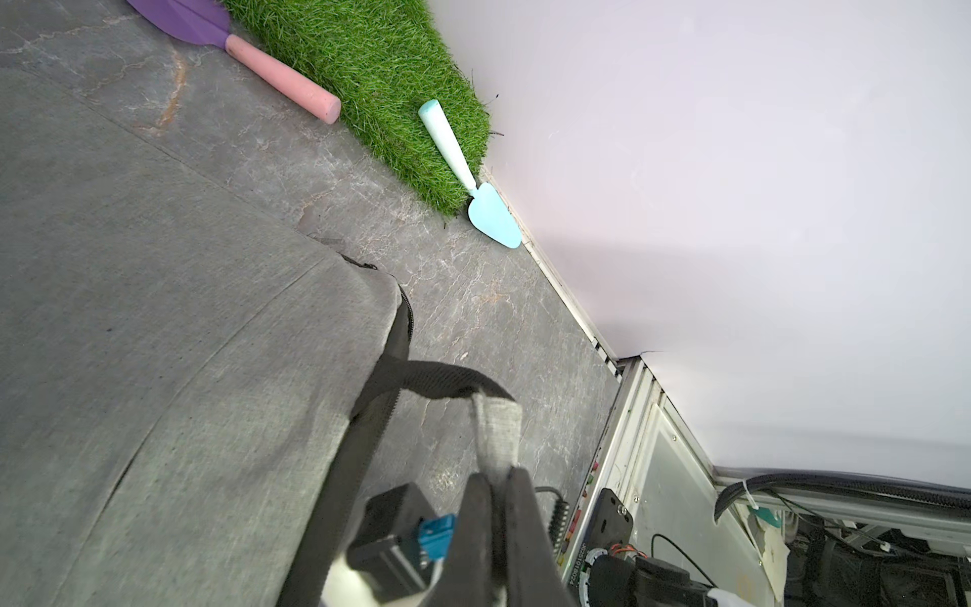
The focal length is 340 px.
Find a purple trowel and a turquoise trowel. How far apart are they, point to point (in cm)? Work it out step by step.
Purple trowel: pixel (193, 22), depth ~ 30.0 cm
Turquoise trowel: pixel (490, 216), depth ~ 45.5 cm
Gap across the image ~ 29.2 cm
Depth gap = 45.5 - 30.0 = 15.5 cm
Total distance = sqrt(gap across the image**2 + depth gap**2) = sqrt(29.2**2 + 15.5**2) = 33.1 cm
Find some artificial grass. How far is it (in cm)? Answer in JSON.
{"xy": [369, 47], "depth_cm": 37.0}
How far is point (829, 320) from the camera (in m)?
0.421
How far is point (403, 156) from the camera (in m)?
0.370
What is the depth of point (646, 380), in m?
0.605
